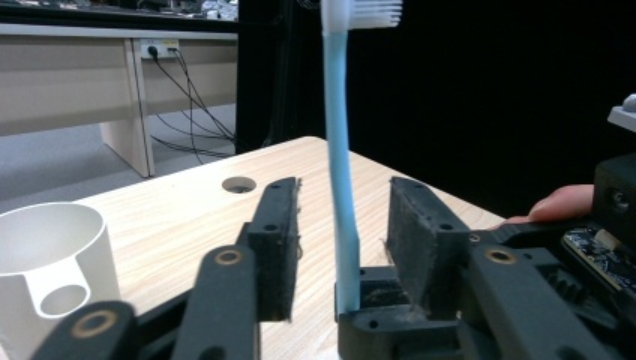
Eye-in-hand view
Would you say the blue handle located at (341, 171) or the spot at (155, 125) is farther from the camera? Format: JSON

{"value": "spot at (155, 125)"}

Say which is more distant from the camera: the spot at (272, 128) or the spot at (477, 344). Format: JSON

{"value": "spot at (272, 128)"}

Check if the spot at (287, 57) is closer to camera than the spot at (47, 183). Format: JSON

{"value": true}

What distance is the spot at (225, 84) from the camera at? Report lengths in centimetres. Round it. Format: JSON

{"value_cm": 172}

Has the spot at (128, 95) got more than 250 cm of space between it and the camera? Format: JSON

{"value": false}

